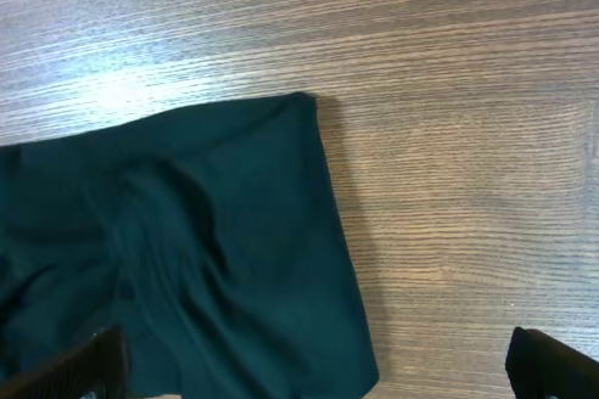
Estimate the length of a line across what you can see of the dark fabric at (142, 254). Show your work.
Real size: about 19.5 cm
Edge pixels: (127, 125), (160, 394)
Apparent size = sqrt((160 - 127)^2 + (394 - 125)^2) = 271 px
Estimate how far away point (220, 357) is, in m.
0.262
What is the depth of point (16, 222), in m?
0.277
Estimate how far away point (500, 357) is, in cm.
23.9
